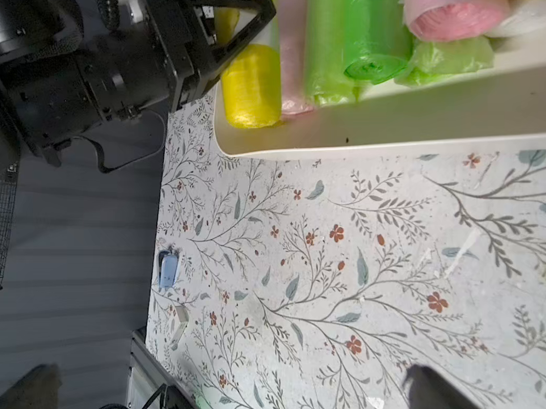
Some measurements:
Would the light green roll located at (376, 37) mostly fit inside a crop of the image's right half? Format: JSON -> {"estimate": "yes"}
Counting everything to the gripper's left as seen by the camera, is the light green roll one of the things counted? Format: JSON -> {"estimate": "no"}
